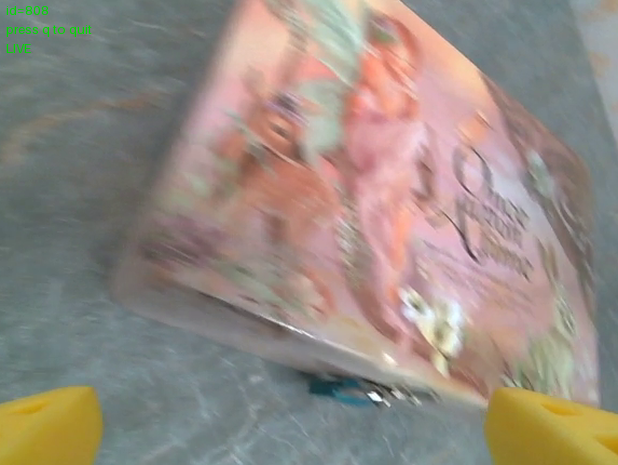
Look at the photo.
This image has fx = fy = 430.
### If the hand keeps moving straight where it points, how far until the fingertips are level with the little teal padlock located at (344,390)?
3.2 inches or so.

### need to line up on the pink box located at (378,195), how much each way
Move 1.4 inches to the right and 0.6 inches up to align with the pink box located at (378,195).

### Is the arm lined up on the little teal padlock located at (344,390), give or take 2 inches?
nope

